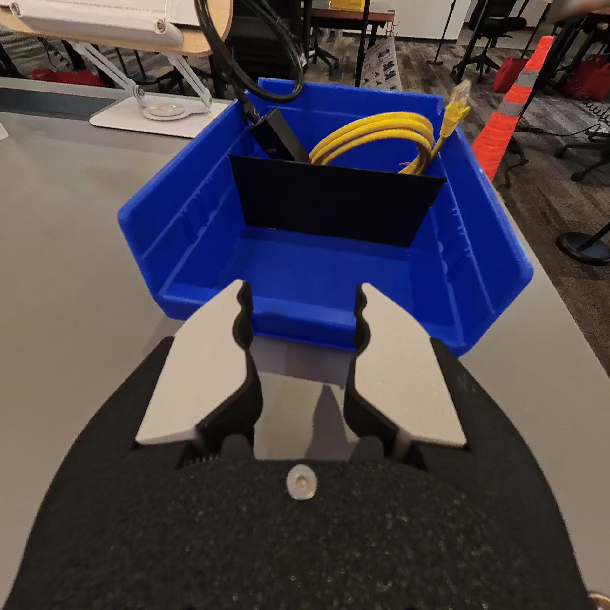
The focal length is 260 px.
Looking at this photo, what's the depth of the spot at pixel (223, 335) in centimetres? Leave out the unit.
9.0
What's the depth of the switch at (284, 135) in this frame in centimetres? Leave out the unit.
24.3
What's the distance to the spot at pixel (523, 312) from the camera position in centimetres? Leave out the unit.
23.7
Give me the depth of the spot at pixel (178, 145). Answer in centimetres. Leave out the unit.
41.1
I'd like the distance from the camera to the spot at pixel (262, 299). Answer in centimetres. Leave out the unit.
16.7
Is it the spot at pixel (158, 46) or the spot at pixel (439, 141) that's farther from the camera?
spot at pixel (158, 46)
